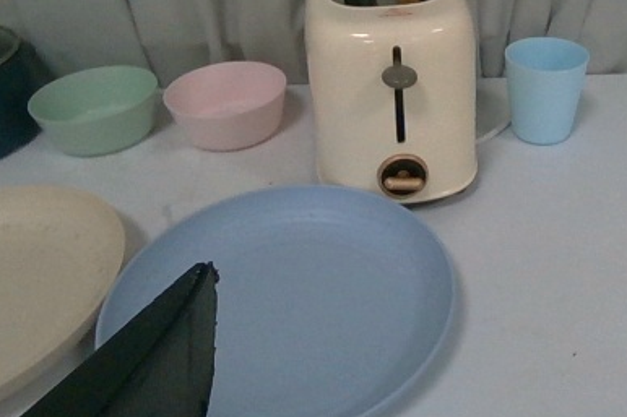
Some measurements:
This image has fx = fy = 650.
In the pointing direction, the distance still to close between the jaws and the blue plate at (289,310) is 9.4 in.
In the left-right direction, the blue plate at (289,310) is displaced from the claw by 3.3 in left.
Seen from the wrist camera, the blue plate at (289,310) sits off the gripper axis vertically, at 10.3 in down.
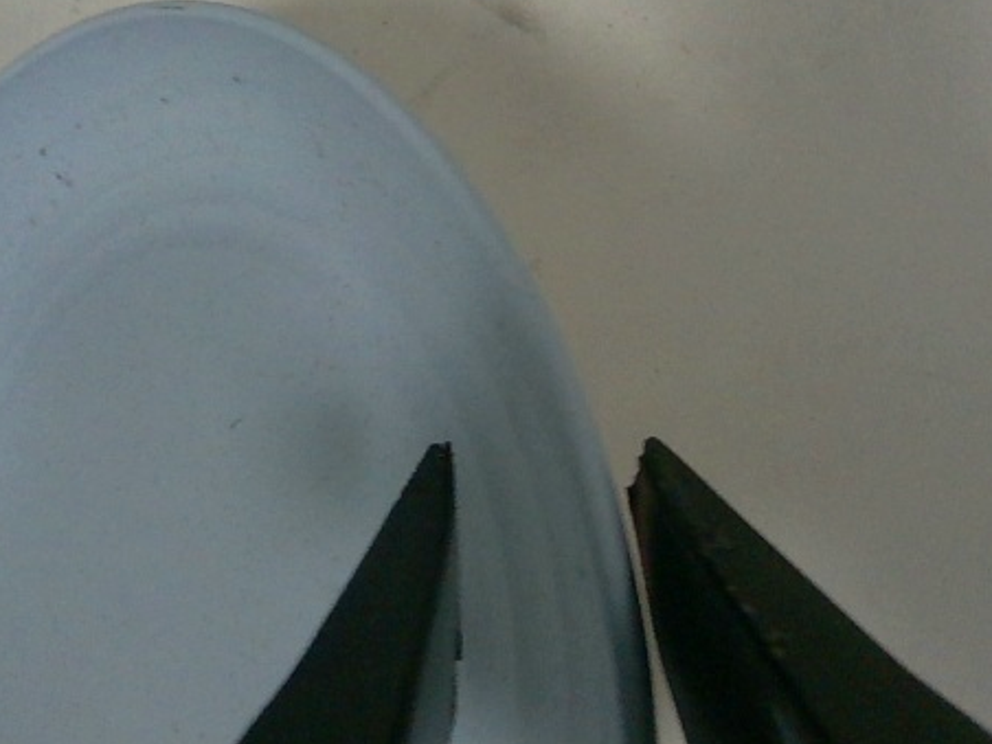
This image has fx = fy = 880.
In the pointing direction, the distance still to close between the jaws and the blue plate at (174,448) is 1.7 in.
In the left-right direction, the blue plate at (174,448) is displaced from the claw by 2.2 in left.
